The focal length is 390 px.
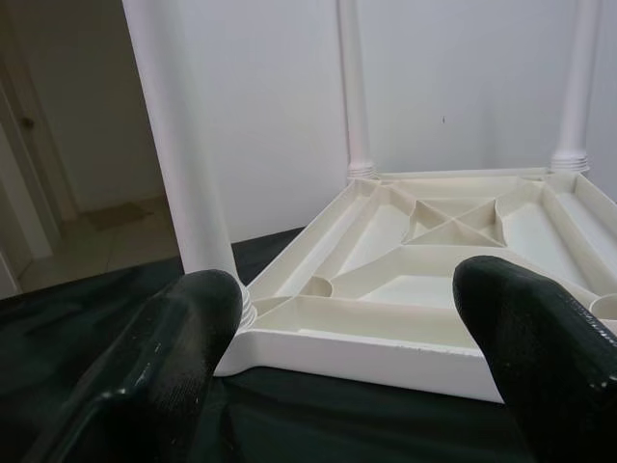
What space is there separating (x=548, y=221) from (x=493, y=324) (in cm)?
48.5

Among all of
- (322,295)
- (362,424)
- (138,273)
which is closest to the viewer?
(362,424)

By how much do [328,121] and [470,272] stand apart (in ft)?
1.882

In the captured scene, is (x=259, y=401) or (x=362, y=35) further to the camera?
(x=362, y=35)

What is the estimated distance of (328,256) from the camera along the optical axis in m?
0.422

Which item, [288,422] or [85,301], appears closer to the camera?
[288,422]

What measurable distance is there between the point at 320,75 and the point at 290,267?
0.341m

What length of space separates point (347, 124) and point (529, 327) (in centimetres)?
60.8

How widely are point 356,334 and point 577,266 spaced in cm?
23.4

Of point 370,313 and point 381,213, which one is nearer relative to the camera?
point 370,313

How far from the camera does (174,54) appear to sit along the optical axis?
233mm

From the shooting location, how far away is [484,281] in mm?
91

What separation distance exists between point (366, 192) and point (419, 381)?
402mm

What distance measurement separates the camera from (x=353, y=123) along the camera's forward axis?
643 mm

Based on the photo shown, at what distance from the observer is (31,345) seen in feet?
1.324

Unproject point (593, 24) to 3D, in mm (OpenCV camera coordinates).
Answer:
(354, -261, 496)

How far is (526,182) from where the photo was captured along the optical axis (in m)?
0.542

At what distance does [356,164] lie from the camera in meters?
0.667

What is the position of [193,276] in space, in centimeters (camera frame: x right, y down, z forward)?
(-2.7, 1.0, 9.0)

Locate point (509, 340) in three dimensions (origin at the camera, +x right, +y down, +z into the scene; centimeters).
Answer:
(4.0, 2.2, 8.0)

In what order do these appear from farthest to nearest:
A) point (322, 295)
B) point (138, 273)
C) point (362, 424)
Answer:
point (138, 273) > point (322, 295) > point (362, 424)

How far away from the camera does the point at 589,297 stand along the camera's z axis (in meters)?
0.284

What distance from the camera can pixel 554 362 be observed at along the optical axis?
0.067 metres
